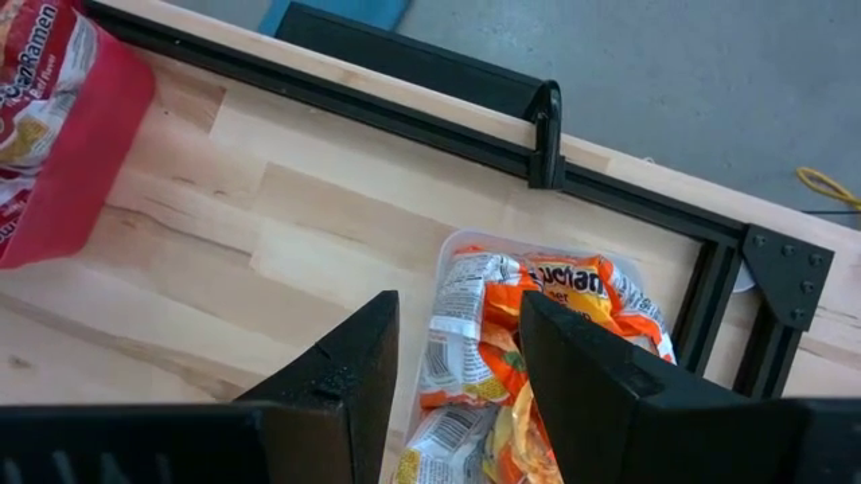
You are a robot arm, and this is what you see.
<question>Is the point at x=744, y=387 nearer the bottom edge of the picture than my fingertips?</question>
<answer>Yes.</answer>
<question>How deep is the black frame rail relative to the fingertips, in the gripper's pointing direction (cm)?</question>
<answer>18.6 centimeters.</answer>
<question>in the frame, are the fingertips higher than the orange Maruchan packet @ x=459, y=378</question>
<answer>Yes.</answer>
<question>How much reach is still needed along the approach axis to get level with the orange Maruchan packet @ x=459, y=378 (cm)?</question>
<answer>9.8 centimeters.</answer>
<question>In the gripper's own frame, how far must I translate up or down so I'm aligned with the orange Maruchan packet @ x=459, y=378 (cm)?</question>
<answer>Down by 9.5 centimeters.</answer>
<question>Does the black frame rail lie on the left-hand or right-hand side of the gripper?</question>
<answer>Right.</answer>
